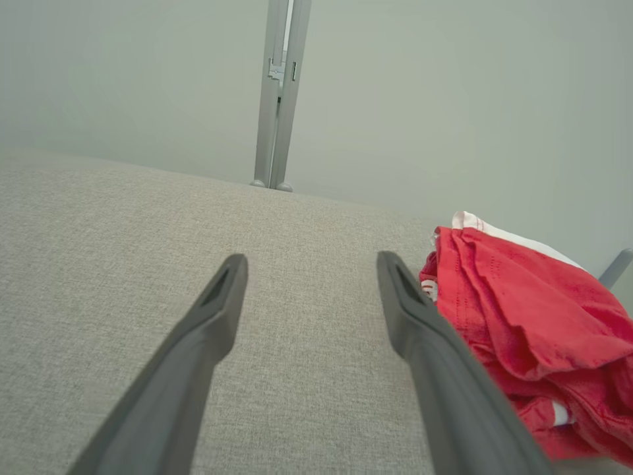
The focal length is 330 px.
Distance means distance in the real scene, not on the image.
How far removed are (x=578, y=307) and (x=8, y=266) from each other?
416mm

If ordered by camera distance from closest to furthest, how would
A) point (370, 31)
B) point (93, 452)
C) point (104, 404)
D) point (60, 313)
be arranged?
point (93, 452), point (104, 404), point (60, 313), point (370, 31)

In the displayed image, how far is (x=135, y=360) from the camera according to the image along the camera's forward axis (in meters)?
0.199

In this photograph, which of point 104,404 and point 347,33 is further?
point 347,33

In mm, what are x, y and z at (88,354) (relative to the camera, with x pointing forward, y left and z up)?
(196, 142, -73)

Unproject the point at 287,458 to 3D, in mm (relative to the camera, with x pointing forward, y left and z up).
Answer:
(174, 15, -118)

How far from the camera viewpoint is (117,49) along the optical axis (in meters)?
0.613

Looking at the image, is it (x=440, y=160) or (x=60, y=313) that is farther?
(x=440, y=160)

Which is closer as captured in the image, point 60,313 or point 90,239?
point 60,313

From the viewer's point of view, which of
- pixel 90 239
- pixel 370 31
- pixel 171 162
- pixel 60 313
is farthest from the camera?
pixel 171 162

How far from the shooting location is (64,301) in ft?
0.731

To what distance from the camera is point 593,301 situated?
250 mm

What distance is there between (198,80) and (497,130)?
0.617 meters

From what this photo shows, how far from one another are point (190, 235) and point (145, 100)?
512 millimetres

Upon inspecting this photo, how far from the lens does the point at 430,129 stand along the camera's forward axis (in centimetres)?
69.1

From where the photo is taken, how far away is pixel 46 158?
42.9cm

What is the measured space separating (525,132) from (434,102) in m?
0.200

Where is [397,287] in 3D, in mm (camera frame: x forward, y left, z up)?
(92, -23, -14)

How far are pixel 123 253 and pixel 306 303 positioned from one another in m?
0.162

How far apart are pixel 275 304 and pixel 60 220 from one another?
0.733 ft

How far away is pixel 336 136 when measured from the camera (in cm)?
70.4

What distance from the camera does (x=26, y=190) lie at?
337 millimetres

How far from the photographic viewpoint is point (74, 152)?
0.721 metres
